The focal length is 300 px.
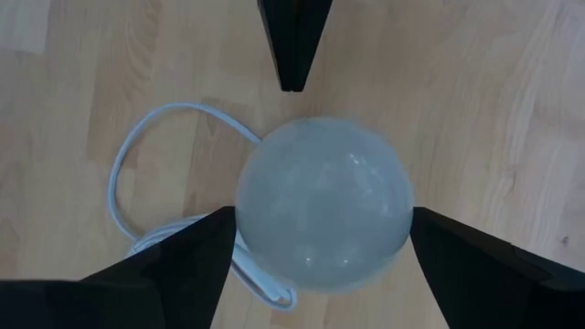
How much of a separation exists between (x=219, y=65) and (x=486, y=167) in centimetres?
22.4

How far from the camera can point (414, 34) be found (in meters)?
0.225

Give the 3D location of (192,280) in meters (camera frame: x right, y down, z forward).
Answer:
(-0.025, 0.028, 0.073)

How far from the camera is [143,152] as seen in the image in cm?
23.3

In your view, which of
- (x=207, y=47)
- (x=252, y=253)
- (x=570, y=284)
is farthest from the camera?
(x=207, y=47)

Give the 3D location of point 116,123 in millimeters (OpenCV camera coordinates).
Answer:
(-140, -33, 231)

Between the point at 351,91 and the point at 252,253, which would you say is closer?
the point at 252,253

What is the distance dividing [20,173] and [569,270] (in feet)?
1.072

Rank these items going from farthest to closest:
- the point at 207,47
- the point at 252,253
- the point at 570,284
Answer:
the point at 207,47 > the point at 252,253 > the point at 570,284

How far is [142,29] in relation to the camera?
226 mm

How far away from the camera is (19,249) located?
0.240m

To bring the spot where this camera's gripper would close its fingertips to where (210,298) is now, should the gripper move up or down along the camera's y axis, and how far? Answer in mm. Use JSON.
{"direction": "down", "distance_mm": 20}

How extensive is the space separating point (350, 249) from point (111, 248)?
0.744ft

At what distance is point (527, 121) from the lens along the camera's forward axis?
23.0 cm

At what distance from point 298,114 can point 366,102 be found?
0.174 ft

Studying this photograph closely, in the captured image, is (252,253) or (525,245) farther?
(525,245)

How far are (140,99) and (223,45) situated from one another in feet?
0.253

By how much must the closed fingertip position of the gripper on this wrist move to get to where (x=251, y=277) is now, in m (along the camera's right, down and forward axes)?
(-0.044, 0.069, 0.125)

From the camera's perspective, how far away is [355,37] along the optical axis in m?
0.226

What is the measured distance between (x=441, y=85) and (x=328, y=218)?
0.190 metres

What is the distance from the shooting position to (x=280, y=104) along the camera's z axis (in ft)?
0.754

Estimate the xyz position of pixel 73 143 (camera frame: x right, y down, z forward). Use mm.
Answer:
(-175, -18, 233)

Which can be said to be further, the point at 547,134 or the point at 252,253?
the point at 547,134

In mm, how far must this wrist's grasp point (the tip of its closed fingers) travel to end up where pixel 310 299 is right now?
161

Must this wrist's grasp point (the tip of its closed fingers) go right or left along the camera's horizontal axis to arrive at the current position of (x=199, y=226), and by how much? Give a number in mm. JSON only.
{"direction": "left", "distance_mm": 39}

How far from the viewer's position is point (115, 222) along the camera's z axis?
23.8cm

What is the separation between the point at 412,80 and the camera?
0.749 ft
